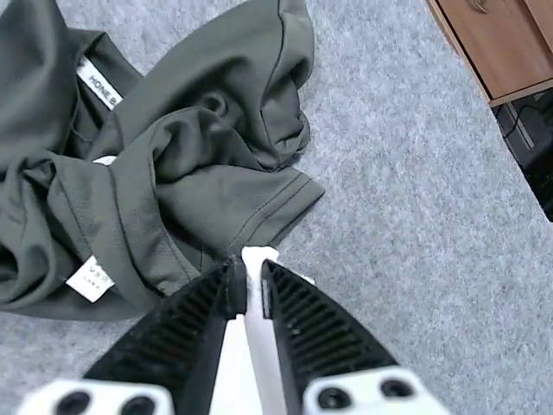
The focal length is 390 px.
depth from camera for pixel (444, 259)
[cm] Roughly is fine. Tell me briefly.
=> Approximately 28 centimetres.
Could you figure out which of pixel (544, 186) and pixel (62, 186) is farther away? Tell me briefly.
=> I'd go with pixel (544, 186).
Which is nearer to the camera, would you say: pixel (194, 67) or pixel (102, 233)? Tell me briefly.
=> Going with pixel (102, 233).
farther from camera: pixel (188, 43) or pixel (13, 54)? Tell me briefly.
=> Pixel (188, 43) is farther.
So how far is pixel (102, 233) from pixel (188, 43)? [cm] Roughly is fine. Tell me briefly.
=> Just about 10 centimetres.
